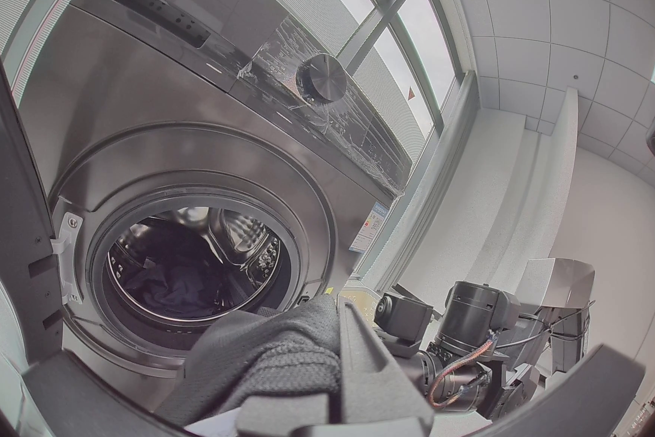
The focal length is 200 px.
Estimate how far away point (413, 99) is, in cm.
156.5
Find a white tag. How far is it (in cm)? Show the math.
Pixel: (373, 223)
Endpoints: (356, 252), (383, 206)
Size in the image = sqrt((383 - 356)^2 + (252 - 206)^2) = 53 px
Physical size ≈ 11.2 cm
Distance = focal length * physical size / size in the image = 200 * 11.2 / 53 = 42.3 cm
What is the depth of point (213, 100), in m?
0.16
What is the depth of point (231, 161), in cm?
20.1
